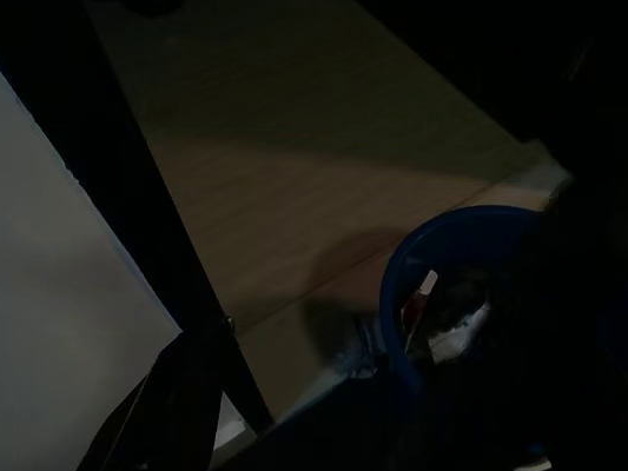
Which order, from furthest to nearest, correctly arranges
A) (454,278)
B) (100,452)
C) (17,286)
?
(454,278) → (17,286) → (100,452)

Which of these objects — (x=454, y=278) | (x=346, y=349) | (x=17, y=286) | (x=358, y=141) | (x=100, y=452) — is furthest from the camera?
(x=358, y=141)

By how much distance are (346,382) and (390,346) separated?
0.238 m

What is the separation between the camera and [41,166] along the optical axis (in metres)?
0.251

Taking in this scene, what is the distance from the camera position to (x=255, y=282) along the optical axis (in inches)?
33.59

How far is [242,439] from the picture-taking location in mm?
681

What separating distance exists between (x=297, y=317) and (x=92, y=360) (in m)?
0.476

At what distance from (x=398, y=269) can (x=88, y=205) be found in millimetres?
401

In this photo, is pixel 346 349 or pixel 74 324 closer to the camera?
pixel 74 324

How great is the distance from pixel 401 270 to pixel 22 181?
1.489 feet

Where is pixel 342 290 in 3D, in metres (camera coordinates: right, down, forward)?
(0.050, 0.097, 0.847)

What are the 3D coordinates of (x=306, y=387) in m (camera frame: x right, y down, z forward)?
(-0.011, 0.242, 0.753)

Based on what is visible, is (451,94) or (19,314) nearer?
(19,314)

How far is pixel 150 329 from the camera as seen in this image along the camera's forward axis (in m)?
0.387

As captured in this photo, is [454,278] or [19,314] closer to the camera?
[19,314]

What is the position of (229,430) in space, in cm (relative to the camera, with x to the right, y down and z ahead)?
(-11.4, 26.3, 64.1)

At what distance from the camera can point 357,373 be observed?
768 millimetres

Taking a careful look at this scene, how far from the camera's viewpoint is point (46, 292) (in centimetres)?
30.0

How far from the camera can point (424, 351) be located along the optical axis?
601mm

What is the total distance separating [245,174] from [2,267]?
69.7 centimetres

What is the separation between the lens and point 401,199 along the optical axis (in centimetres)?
93.3

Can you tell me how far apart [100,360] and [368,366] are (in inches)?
19.40

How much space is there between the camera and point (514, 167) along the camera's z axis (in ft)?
3.152
